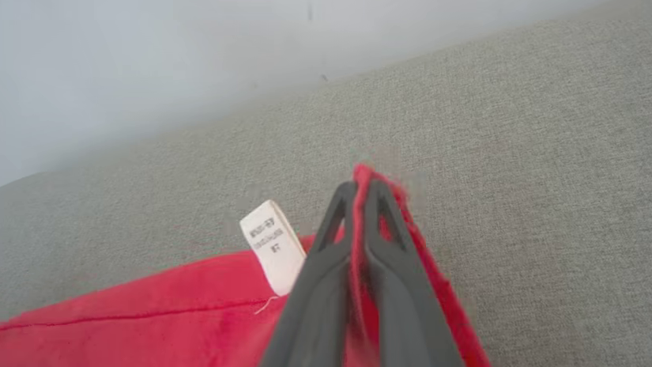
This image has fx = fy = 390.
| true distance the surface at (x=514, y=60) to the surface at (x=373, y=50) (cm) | 23 |
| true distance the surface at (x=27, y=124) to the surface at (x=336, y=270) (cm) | 72 |
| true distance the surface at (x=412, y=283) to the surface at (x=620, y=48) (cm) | 26 |
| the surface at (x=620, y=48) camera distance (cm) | 23 |
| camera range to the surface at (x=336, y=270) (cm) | 8 |
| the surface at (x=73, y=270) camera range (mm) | 334 |
